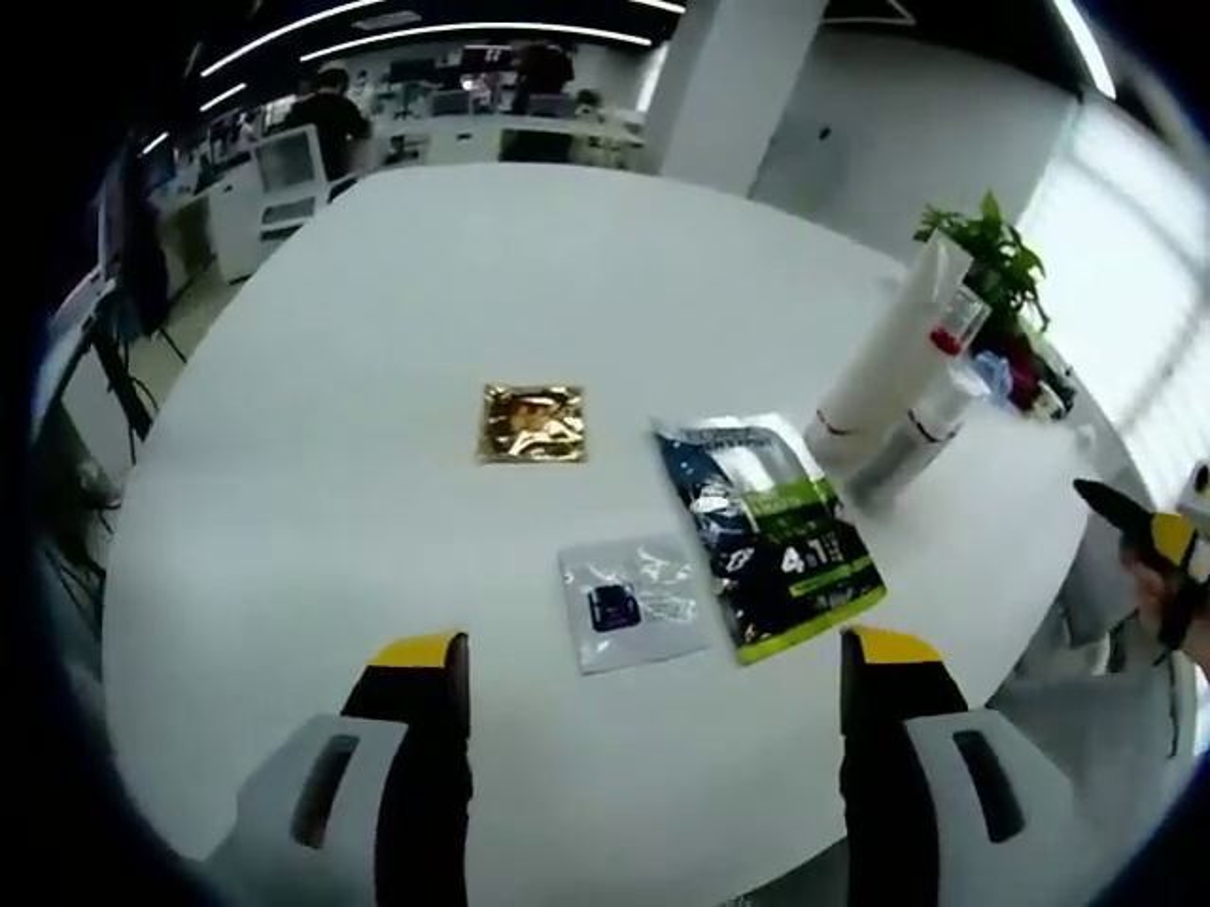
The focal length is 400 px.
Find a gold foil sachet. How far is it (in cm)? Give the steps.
Location: (532, 424)
Opposite edges: (481, 424), (583, 424)
Size in pixels = 583 - 481 = 102 px
Physical size ≈ 6.4 cm
Depth = focal length · physical size / size in pixels = 400 · 6.4 / 102 = 25.1 cm
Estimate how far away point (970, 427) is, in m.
0.429
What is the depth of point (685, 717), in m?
0.155
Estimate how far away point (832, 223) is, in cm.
228.6
